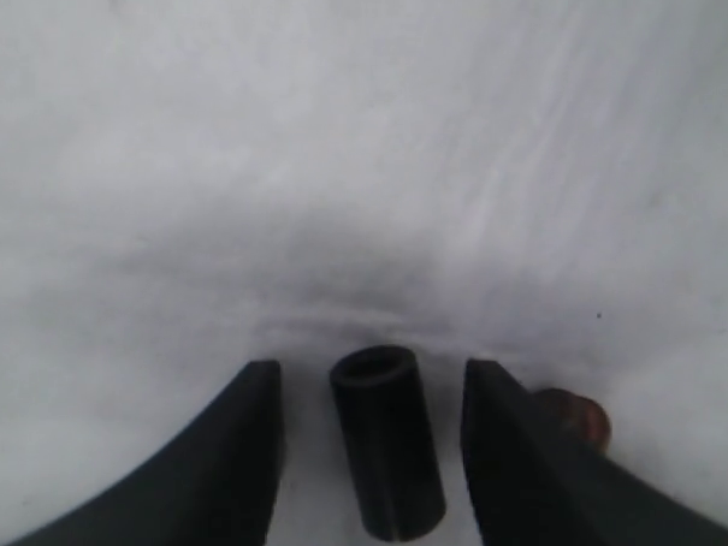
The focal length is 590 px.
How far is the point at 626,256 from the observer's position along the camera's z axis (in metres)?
0.132

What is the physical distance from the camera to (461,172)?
121 mm

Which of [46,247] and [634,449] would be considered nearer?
[46,247]

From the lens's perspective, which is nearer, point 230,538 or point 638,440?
point 230,538

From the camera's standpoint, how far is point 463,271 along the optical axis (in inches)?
4.94

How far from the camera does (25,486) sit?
0.118 meters

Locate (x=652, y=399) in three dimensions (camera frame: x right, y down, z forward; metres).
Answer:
(0.067, 0.029, 0.140)

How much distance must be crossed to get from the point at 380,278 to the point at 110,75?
0.063 metres

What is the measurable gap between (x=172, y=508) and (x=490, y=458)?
0.171 feet

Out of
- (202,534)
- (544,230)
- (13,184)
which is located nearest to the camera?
(202,534)

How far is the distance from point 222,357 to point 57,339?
0.030 m

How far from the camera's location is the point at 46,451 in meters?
0.117

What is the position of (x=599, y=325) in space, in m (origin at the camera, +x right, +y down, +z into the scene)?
(0.053, 0.012, 0.134)

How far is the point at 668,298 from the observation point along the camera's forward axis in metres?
0.136

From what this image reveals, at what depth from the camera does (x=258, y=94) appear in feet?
0.362

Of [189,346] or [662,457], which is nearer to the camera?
[189,346]

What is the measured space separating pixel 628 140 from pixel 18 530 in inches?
5.76

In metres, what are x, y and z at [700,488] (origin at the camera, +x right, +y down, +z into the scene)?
(0.081, 0.052, 0.148)

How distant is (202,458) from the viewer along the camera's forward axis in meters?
0.082

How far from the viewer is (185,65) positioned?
107mm

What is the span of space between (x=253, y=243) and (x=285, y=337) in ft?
0.067

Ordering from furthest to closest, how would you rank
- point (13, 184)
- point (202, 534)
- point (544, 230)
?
point (544, 230) > point (13, 184) > point (202, 534)
